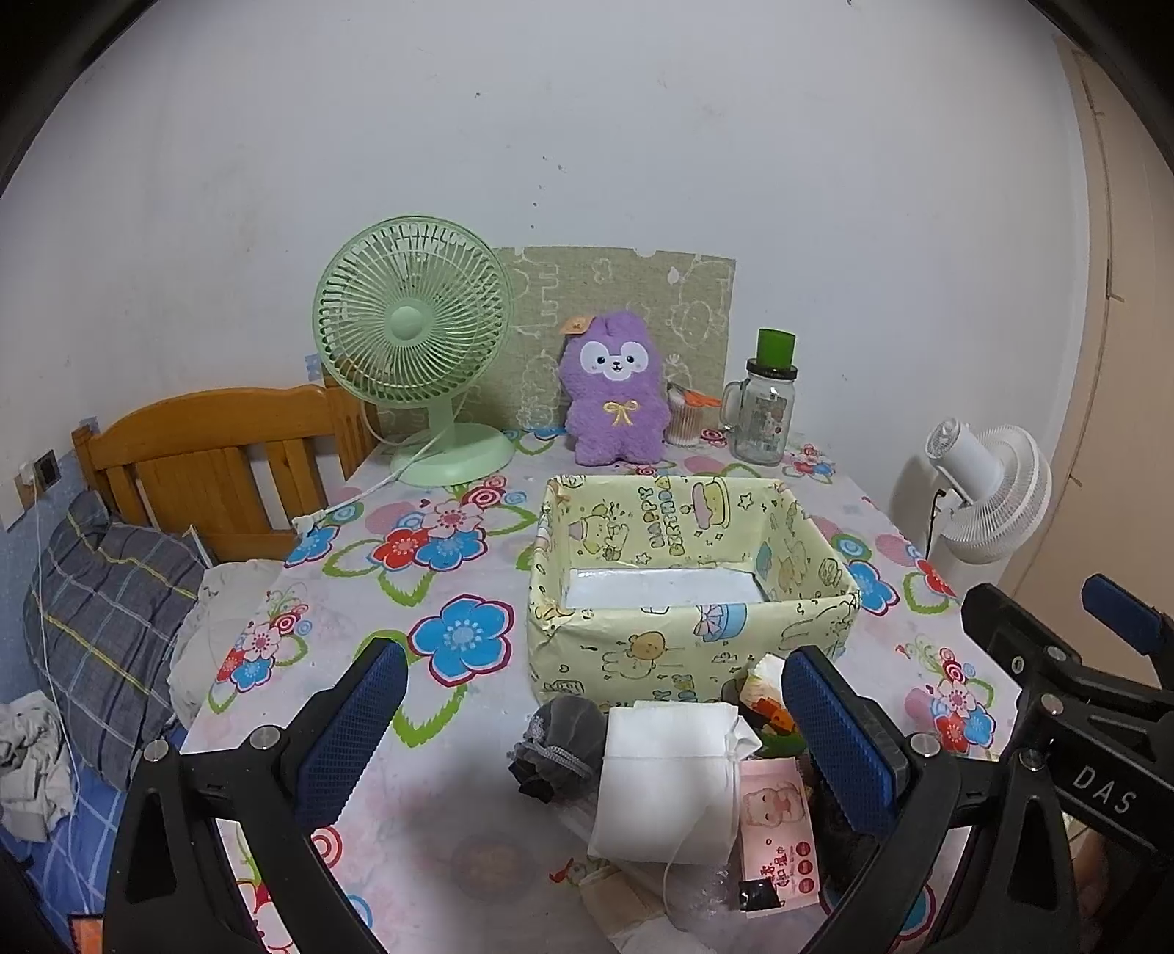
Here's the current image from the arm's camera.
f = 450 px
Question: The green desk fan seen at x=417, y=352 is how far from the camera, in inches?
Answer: 16.4 in

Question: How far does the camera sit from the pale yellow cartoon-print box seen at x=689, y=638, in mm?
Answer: 227 mm

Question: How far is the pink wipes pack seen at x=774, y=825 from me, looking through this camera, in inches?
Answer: 6.9 in

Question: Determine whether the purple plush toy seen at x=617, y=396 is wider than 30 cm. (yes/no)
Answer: No

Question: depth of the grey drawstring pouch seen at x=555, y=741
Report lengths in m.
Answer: 0.221 m

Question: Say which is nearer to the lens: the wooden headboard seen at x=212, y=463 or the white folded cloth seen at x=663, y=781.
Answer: The white folded cloth

